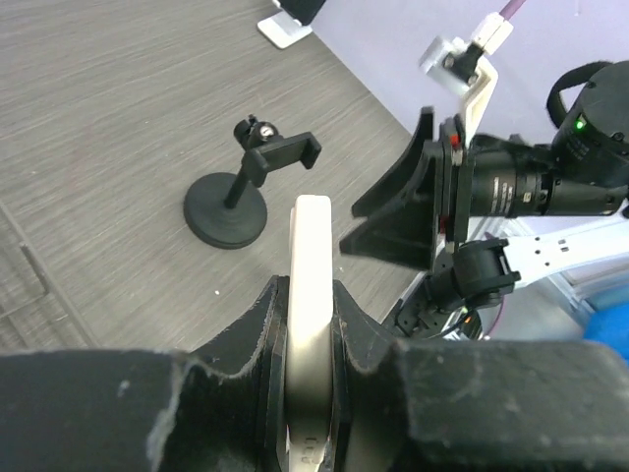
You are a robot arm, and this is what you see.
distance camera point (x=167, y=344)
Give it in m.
0.43 meters
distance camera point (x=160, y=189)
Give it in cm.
50 centimeters
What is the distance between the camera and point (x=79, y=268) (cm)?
42 centimeters
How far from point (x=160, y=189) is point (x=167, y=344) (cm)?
20 centimeters
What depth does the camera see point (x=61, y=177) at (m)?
0.45 meters
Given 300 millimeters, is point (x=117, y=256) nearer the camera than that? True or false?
false
